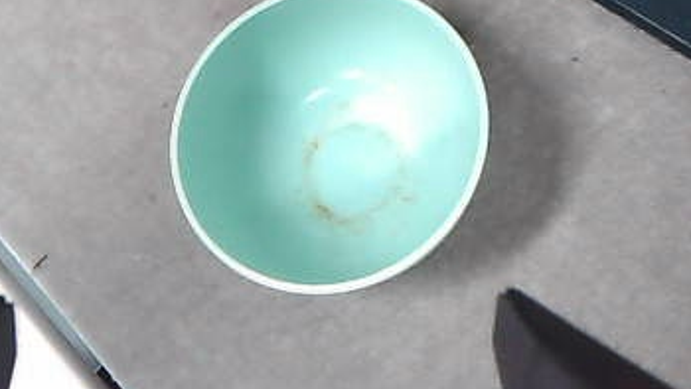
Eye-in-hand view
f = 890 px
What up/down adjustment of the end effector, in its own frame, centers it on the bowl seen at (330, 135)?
down: 7.6 centimetres

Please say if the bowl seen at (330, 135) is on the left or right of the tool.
right

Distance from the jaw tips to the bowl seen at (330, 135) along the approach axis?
24.5 centimetres

